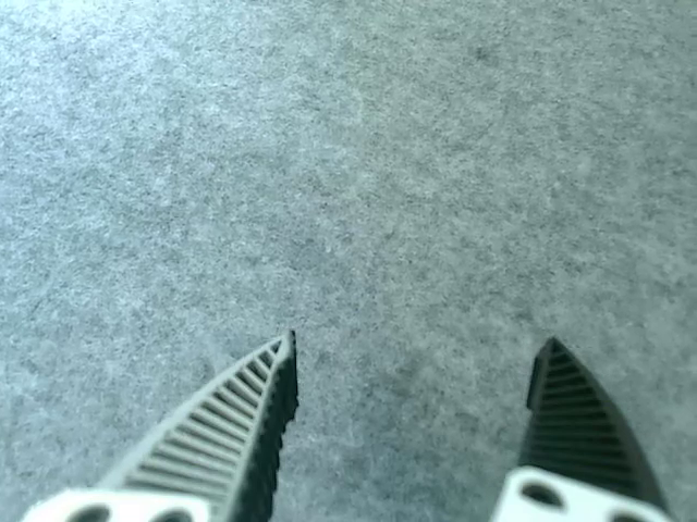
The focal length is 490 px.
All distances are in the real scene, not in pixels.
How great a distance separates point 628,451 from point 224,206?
0.563ft

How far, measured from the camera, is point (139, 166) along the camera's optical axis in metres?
0.220

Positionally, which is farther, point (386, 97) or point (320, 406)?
point (386, 97)

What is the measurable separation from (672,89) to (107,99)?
10.70 inches

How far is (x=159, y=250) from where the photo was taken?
0.663 ft

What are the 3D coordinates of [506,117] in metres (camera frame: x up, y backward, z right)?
(0.068, -0.230, 0.075)

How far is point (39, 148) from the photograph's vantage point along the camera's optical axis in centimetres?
22.4

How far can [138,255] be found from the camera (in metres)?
0.201

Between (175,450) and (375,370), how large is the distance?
0.339ft

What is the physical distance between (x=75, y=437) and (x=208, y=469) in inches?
4.58

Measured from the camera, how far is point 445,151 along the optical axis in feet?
0.730

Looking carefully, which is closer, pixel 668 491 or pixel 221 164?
pixel 668 491

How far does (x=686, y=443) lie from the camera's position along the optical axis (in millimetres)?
170

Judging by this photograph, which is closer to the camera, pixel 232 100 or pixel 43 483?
pixel 43 483

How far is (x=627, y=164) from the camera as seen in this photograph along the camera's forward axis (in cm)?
21.9

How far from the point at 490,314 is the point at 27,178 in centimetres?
20.6

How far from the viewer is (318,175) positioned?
21.7cm

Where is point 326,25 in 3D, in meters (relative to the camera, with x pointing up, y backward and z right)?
(0.123, -0.256, -0.011)

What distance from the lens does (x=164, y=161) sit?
221 mm

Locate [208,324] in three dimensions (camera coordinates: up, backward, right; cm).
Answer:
(-2.4, -18.9, -5.3)

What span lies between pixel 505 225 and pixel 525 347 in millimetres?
52
